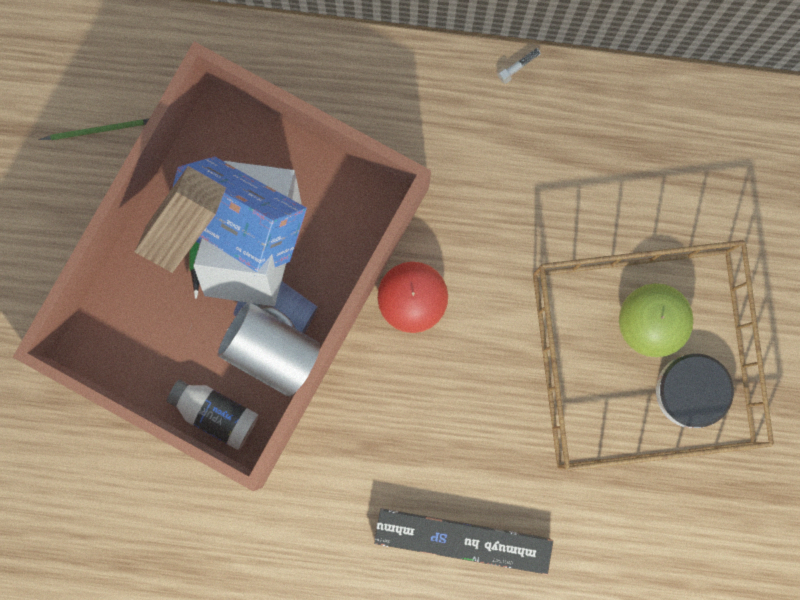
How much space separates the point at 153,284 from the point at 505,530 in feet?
1.63

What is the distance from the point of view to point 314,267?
1.82 metres

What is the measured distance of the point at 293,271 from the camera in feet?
5.96

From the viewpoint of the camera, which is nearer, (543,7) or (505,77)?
(505,77)

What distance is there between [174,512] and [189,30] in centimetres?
56.7

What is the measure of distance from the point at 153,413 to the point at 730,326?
67.9 centimetres

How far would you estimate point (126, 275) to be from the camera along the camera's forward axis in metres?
1.82

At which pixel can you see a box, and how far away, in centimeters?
(249,217), 165.9 centimeters

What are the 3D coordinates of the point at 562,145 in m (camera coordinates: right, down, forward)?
(0.192, -0.182, 1.834)

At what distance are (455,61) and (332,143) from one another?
0.18 m

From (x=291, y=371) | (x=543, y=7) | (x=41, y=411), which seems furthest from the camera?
(x=543, y=7)

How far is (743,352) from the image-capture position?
1.81 m

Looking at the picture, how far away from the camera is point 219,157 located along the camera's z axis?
1.83 meters

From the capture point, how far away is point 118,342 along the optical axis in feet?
5.93

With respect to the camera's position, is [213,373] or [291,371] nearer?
[291,371]

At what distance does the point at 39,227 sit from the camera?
1823mm

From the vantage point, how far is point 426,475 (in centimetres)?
179.9

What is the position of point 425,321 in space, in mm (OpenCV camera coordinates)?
(29, 24, 1753)

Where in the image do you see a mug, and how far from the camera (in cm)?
(269, 347), 166.1 cm
